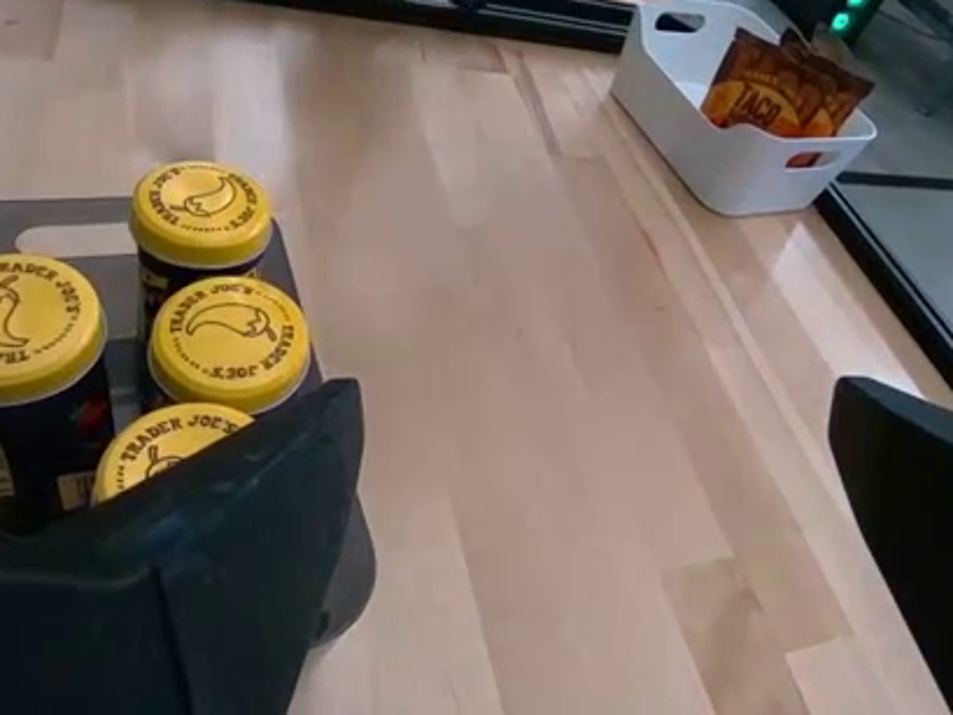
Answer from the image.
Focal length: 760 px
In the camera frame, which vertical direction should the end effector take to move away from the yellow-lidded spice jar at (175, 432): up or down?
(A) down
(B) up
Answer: B
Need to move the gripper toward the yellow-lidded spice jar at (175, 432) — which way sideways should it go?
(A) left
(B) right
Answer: A
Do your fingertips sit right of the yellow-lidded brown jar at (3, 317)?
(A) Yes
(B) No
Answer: A
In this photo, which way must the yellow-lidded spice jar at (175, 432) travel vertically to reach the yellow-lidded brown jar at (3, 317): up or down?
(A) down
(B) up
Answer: B
